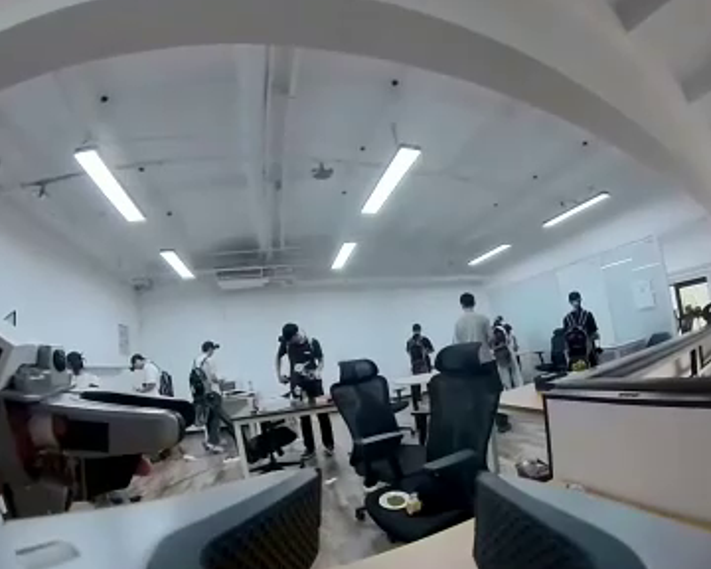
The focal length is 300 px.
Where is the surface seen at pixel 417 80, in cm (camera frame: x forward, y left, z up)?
(266.0, -55.1, 201.8)

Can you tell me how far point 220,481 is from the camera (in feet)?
9.103

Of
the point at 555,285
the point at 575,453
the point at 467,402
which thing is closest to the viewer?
the point at 575,453

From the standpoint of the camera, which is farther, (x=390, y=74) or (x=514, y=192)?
(x=514, y=192)

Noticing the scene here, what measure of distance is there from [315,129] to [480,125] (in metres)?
1.926

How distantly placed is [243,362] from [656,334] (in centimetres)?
709.7

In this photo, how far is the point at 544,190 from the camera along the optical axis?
15.136ft

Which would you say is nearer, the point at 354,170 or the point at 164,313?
the point at 354,170

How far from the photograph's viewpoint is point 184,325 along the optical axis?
538.2 cm

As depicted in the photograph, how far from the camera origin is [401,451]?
6.010 ft

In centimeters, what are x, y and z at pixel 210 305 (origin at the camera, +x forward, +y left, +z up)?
(552.8, 278.6, -34.0)

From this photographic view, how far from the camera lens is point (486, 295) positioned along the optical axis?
6247 mm

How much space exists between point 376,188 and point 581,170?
3.638 meters

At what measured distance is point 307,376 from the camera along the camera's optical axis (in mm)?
3143

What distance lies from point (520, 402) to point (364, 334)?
4.235m

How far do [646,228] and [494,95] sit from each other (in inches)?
132.06

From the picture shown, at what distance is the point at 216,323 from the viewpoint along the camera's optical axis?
545.5 cm

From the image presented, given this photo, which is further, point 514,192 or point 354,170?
point 514,192

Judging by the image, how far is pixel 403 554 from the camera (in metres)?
0.446

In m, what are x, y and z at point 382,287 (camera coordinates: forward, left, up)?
(5.971, -0.529, -0.051)

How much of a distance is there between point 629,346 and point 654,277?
1.198m

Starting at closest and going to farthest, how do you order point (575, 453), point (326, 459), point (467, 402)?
point (575, 453) < point (467, 402) < point (326, 459)

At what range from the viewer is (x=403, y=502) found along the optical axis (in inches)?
45.41
